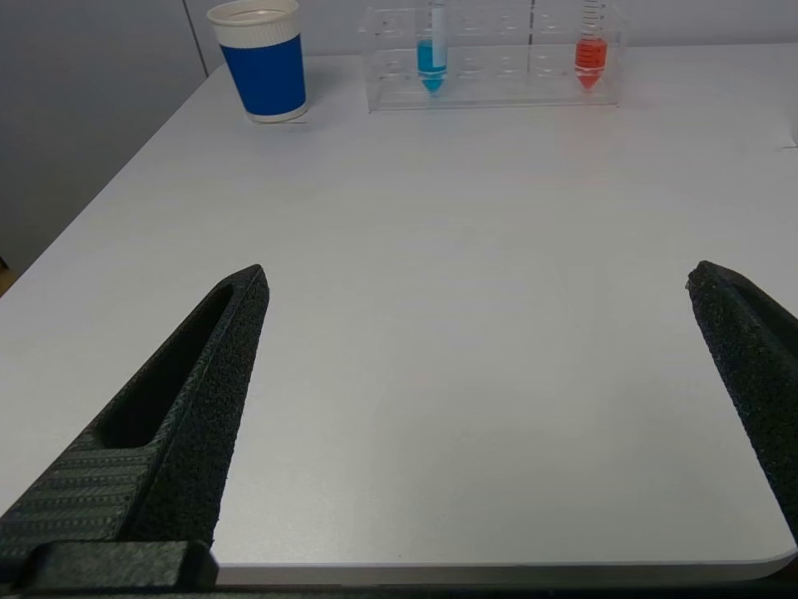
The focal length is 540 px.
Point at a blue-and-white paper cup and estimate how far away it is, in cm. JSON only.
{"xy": [258, 27], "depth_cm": 43.9}
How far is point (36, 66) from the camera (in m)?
0.681
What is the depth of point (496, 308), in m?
0.306
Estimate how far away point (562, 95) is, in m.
0.520
